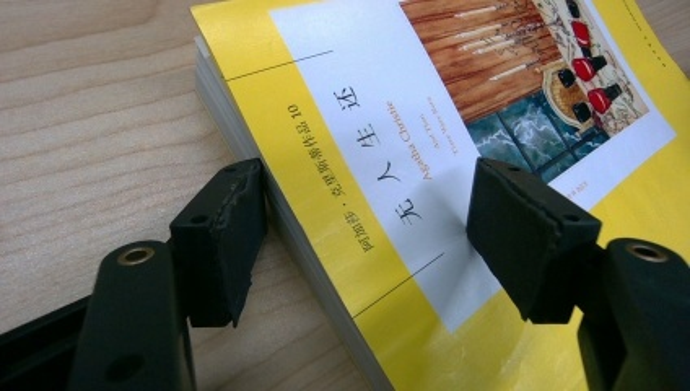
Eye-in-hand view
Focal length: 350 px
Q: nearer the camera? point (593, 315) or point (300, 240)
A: Point (593, 315).
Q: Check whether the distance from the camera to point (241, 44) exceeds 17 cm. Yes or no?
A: No.
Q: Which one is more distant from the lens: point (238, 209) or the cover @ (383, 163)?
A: The cover @ (383, 163).
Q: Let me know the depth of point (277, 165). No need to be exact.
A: About 9 cm.
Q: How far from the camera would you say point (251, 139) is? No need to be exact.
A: About 9 cm.
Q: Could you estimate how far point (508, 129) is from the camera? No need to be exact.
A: About 13 cm.
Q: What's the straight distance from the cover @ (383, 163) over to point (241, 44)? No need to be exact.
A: About 5 cm.
